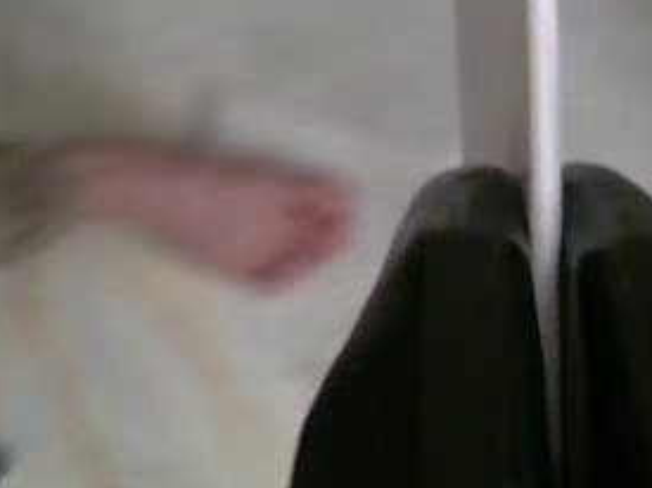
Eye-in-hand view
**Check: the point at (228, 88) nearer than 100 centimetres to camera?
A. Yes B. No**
A

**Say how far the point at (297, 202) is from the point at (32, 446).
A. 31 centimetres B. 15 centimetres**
A

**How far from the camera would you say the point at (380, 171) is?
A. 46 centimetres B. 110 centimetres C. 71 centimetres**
C

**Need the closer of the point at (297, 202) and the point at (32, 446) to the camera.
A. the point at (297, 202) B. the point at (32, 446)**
A

